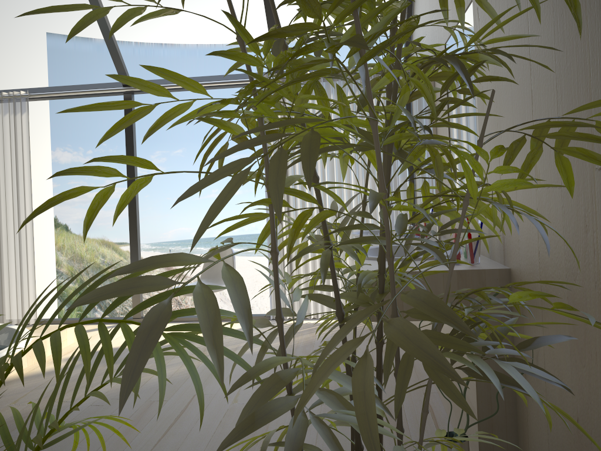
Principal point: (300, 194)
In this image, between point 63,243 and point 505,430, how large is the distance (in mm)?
13380

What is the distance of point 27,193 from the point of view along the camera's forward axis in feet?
15.2

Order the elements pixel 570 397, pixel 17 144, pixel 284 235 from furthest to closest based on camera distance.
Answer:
1. pixel 17 144
2. pixel 570 397
3. pixel 284 235

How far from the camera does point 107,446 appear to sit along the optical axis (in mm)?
2279

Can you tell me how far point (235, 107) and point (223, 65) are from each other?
1233 millimetres

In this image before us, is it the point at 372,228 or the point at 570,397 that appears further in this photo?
the point at 570,397

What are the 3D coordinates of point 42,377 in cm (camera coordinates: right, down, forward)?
(-161, 114, 323)

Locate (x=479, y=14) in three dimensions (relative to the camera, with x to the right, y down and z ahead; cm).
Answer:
(71, -71, 206)

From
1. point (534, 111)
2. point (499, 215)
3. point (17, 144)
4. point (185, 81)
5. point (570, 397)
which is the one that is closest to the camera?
point (185, 81)

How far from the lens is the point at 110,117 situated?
14.0 m

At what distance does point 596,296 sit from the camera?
1164 mm

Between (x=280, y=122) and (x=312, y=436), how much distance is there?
209 cm

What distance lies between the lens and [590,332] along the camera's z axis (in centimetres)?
120

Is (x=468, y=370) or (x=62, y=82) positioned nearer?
(x=468, y=370)

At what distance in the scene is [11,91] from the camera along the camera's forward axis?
4.77m

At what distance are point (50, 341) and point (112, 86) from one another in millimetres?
4338

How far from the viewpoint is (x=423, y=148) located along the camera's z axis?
2.41 ft

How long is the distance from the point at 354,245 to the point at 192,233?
564 inches

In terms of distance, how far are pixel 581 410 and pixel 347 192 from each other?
316 centimetres

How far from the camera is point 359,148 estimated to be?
2.34 feet

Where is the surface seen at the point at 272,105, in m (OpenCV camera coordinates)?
(-0.03, -0.11, 0.62)

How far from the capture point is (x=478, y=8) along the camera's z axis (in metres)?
2.08

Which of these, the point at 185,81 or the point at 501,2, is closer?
the point at 185,81
